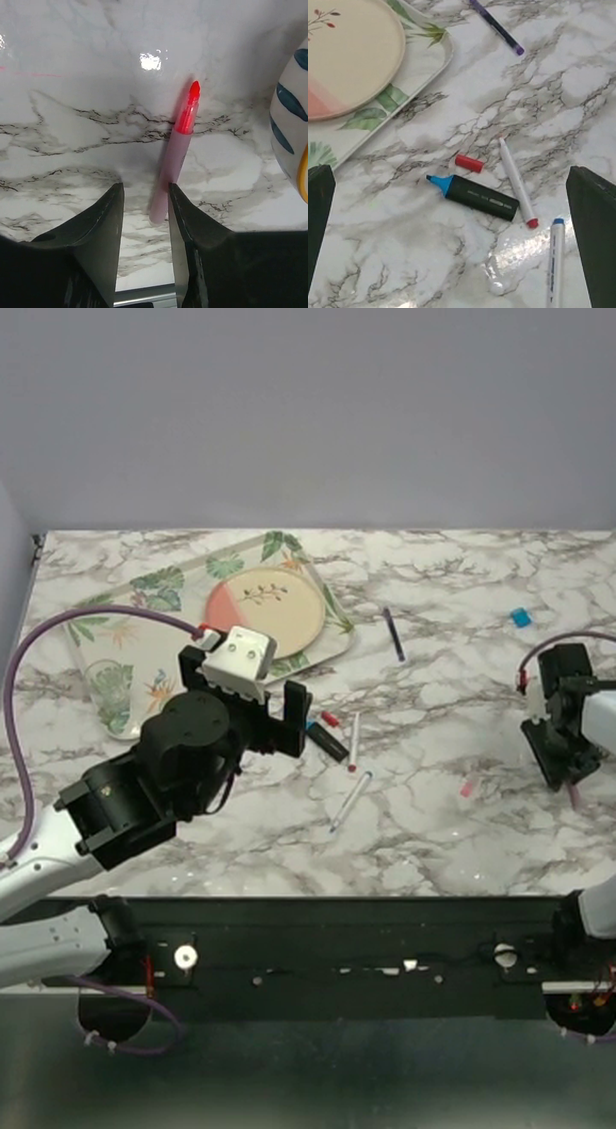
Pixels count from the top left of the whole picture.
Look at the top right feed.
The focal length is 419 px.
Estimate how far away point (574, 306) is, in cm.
39.3
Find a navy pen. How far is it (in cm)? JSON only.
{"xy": [495, 26], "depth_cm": 55.3}
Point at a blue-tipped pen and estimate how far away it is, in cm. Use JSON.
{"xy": [555, 261], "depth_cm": 40.9}
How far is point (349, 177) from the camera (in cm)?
44.7
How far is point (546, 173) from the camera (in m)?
0.459
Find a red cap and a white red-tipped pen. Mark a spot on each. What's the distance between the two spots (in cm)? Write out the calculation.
Red cap: pixel (468, 163), depth ~ 45.2 cm
White red-tipped pen: pixel (516, 180), depth ~ 44.3 cm
Offset in the image plane ~ 5.4 cm
Depth offset = 45.2 - 44.3 = 0.9 cm
Total distance = sqrt(offset in the image plane**2 + depth offset**2) = sqrt(5.4**2 + 0.9**2) = 5.5 cm
